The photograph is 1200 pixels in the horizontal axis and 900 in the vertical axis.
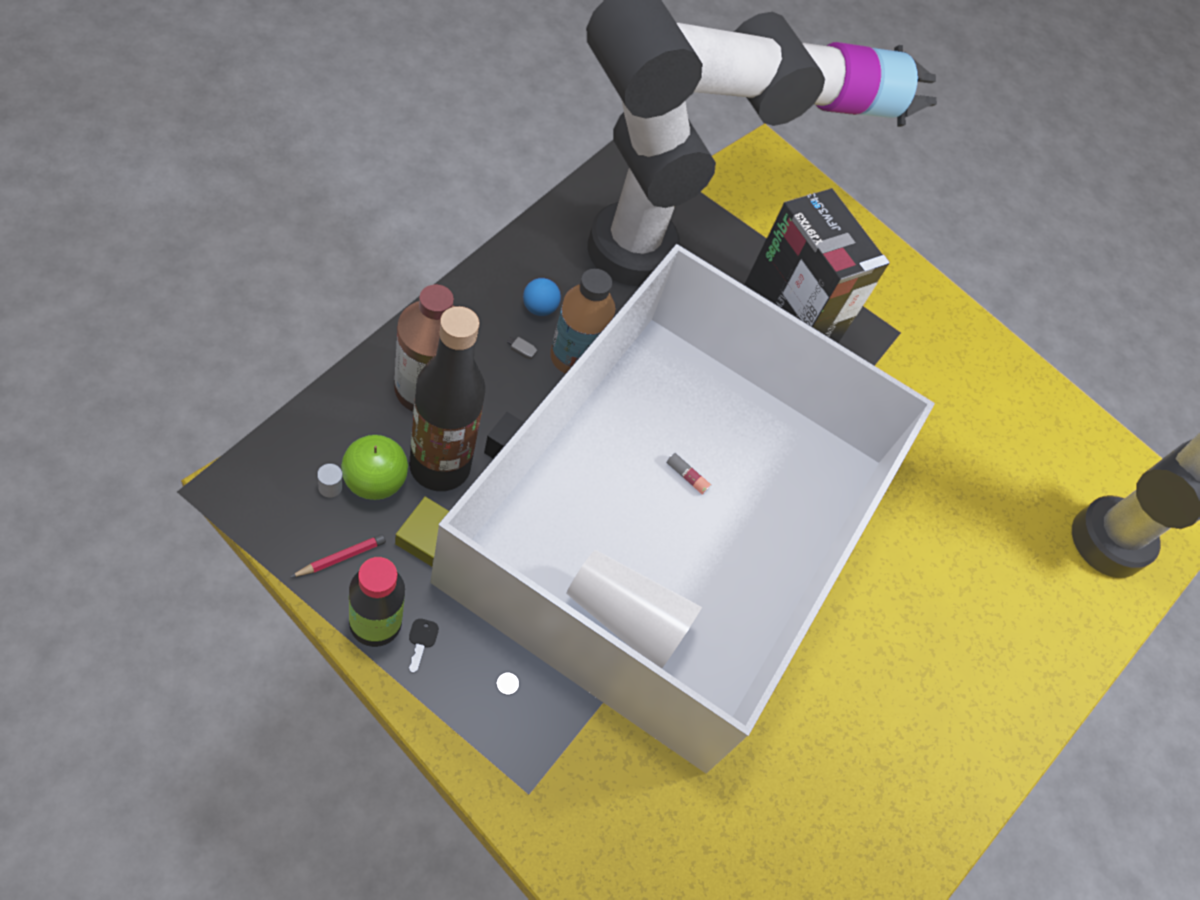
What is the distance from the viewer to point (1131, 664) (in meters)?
2.191

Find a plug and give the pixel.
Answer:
(522, 347)

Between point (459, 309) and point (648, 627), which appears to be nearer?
point (459, 309)

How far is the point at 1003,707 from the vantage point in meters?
1.046

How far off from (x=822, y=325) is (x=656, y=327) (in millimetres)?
180

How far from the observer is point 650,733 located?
3.156ft

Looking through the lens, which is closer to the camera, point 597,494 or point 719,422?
point 597,494

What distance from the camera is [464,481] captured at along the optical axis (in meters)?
1.055

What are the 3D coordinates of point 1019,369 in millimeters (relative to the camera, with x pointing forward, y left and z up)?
(1272, -490, 94)

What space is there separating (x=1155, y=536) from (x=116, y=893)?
1.515 meters

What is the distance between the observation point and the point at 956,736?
102.1 centimetres

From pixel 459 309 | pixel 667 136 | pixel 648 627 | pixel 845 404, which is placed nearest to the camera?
pixel 459 309

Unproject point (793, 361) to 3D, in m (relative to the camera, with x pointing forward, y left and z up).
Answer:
(1.122, -0.199, 0.091)

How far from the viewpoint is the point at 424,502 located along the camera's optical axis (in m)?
1.012

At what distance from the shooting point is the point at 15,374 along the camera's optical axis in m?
2.041

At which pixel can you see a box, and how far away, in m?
(818, 263), 1.087 m

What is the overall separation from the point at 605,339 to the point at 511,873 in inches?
18.90

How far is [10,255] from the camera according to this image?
7.116 feet

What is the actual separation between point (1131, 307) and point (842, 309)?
192.9cm
